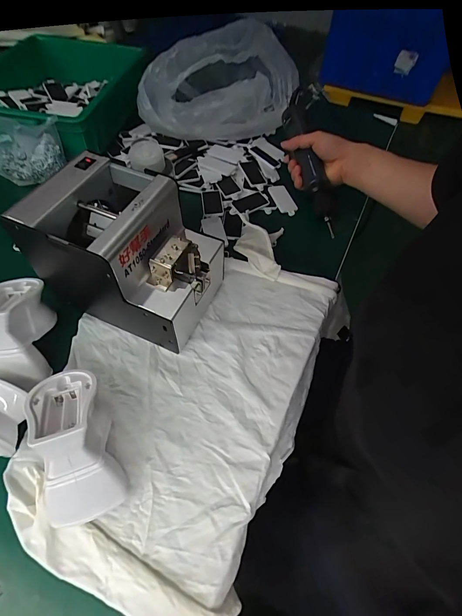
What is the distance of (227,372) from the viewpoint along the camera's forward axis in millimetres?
380

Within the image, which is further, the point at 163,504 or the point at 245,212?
the point at 245,212

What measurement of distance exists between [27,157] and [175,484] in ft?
1.755

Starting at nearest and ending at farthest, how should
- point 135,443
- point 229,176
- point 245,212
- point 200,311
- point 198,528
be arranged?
point 198,528 < point 135,443 < point 200,311 < point 245,212 < point 229,176

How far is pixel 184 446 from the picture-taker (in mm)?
336

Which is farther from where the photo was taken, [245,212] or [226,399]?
[245,212]

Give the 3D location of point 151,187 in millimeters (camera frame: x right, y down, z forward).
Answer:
(-81, -124, 335)

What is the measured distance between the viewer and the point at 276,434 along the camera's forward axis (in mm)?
347

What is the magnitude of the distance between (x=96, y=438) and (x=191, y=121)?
54.6 centimetres

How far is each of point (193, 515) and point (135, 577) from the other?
0.064m

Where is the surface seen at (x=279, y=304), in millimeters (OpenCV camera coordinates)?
(64, -4, 436)

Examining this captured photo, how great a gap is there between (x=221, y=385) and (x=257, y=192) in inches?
13.36

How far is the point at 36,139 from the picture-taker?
516 mm

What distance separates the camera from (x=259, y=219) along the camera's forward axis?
52.6cm

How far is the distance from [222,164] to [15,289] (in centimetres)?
38.4

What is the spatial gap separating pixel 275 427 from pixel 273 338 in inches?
4.23

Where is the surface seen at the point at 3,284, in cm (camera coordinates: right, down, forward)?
(-25.9, -2.7, 37.0)

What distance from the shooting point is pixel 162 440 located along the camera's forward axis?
33.7 centimetres

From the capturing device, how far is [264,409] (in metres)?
0.358

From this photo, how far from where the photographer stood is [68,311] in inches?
15.76

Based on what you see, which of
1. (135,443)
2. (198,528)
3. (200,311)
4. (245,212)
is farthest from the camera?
(245,212)

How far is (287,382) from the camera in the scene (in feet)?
1.236

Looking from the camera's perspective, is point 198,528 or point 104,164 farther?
point 104,164
